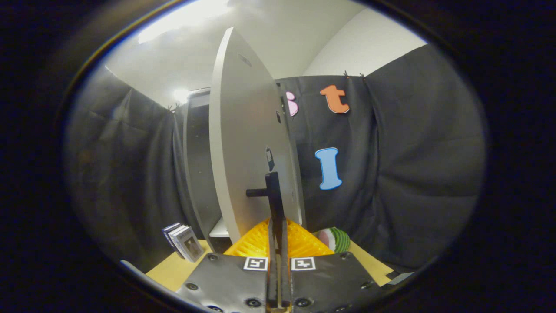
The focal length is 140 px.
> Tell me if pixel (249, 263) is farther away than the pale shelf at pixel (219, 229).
no
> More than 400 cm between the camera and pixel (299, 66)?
no
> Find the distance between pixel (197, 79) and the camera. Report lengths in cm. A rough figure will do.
about 146 cm
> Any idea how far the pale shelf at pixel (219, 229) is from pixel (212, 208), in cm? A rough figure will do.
about 11 cm
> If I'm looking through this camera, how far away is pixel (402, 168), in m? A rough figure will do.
about 0.61 m
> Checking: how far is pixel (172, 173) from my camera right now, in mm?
about 877 mm
